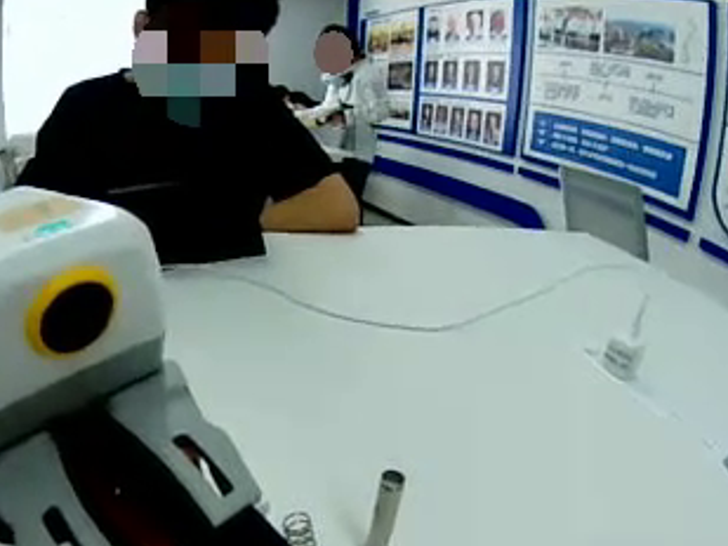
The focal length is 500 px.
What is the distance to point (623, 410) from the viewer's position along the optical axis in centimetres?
40.0

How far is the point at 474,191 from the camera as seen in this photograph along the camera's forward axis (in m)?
3.421

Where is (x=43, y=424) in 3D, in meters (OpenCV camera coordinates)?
(-0.099, 0.043, 0.125)

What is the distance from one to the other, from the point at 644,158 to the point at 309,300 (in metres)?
2.252

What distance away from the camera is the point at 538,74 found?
2.703 m

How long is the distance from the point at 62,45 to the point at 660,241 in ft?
14.721

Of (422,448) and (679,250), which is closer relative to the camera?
(422,448)

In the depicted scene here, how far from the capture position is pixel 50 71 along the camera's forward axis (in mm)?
3426

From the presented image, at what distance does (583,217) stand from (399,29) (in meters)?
3.175

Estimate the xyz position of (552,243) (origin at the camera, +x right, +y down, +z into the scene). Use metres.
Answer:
(0.388, -0.077, 0.981)

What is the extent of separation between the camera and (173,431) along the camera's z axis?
0.480ft

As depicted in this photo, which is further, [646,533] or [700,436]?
[700,436]

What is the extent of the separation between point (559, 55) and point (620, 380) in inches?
104.23

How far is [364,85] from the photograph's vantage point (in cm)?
259.3

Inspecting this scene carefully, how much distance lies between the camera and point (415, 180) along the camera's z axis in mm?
4097

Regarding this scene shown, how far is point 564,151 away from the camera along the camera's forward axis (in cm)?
262.8

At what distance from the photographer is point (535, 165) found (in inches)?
112.75

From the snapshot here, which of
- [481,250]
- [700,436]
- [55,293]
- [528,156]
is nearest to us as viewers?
[55,293]

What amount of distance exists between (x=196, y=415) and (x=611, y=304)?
0.667m

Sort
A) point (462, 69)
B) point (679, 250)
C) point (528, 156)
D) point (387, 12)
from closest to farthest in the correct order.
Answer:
1. point (679, 250)
2. point (528, 156)
3. point (462, 69)
4. point (387, 12)

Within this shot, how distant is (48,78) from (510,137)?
11.960 ft

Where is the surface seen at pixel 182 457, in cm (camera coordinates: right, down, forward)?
(-5.7, 5.7, 14.1)

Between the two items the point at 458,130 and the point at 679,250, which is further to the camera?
the point at 458,130
